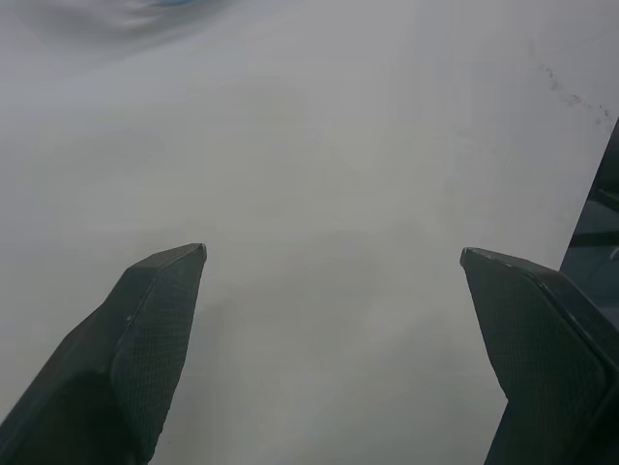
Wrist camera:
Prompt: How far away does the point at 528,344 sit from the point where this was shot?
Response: About 7.2 centimetres

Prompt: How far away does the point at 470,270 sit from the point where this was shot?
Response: About 9.4 centimetres

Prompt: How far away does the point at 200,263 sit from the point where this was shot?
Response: About 9.6 centimetres

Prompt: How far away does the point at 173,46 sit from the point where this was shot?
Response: About 14.8 centimetres

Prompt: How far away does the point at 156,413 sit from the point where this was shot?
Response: About 6.7 centimetres

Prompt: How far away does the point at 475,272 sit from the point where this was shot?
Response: About 9.2 centimetres

